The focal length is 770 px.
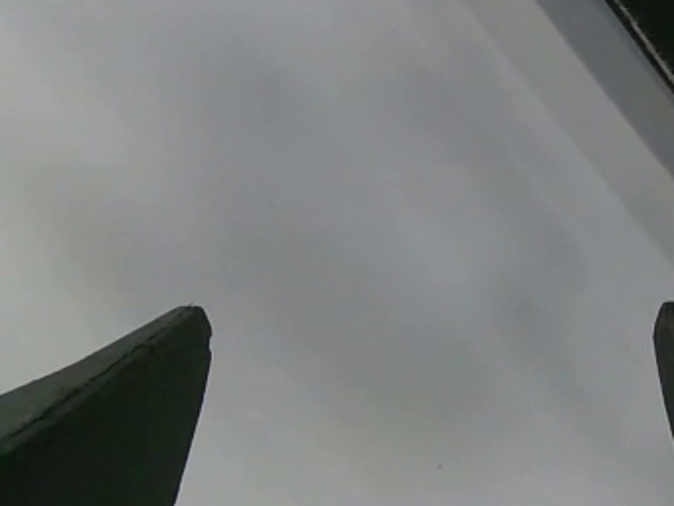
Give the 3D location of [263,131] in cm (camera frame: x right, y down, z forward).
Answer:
(-1.8, -3.1, 20.1)

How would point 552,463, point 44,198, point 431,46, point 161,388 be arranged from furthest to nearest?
1. point 44,198
2. point 552,463
3. point 431,46
4. point 161,388

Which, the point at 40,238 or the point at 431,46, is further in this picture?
the point at 40,238

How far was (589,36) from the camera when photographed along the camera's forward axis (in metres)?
0.164

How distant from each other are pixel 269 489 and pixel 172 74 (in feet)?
0.421

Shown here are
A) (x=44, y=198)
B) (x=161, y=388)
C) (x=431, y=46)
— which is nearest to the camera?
(x=161, y=388)

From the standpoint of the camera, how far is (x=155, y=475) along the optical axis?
0.130 meters

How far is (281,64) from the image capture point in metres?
0.192

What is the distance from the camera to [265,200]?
0.683 feet

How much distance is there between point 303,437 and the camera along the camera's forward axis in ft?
0.768

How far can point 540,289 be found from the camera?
19.0cm

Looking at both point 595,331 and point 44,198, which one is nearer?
point 595,331

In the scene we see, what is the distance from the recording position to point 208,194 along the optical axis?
0.214 metres

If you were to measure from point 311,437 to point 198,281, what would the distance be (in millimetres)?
57

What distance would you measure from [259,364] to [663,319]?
12.4cm

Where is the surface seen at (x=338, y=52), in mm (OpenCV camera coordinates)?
(1, -48, 186)

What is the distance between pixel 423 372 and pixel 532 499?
4.8 cm

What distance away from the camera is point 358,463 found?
0.757ft

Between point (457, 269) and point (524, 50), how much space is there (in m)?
0.058

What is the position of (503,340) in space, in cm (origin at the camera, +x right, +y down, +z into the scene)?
(4.3, 2.3, 19.9)

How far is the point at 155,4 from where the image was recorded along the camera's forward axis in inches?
7.81

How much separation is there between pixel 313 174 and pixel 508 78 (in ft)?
0.185

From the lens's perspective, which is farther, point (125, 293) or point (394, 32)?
point (125, 293)
